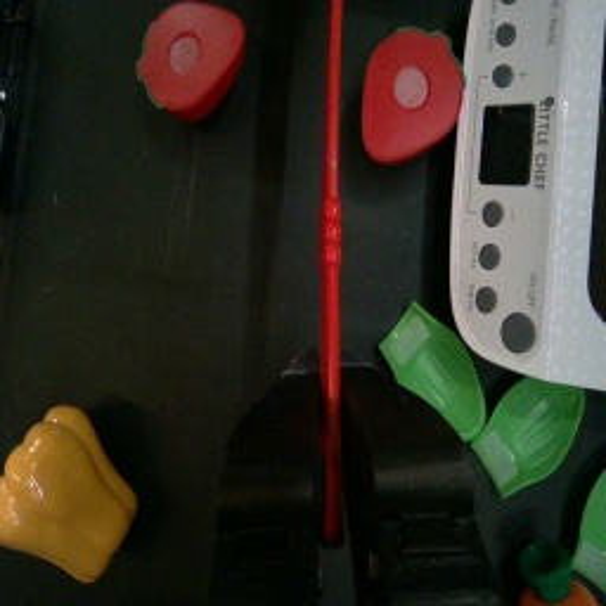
(1) Is point (389, 29) or is point (562, 287) the farther one from the camera?
Solution: It would be point (389, 29).
(2) So how far away from us is point (29, 181) in this picture? Round it.
Solution: The camera is 8 in from point (29, 181).
(3) Which is farther out, point (29, 410) or point (505, 228)?
Solution: The farther one is point (29, 410).
(4) Tell me the distance from the viewpoint to point (192, 538). Round it.
Solution: Its depth is about 7 in.
(5) How far back from the lens is point (152, 337)? Round it.
Solution: 8 in from the camera.
(6) How far is point (29, 181) away from point (152, 337)? Round it.
Solution: Best guess: 4 in.
(7) Any idea how far point (29, 410) is from point (389, 29)? Round it.
Solution: Looks like 10 in.
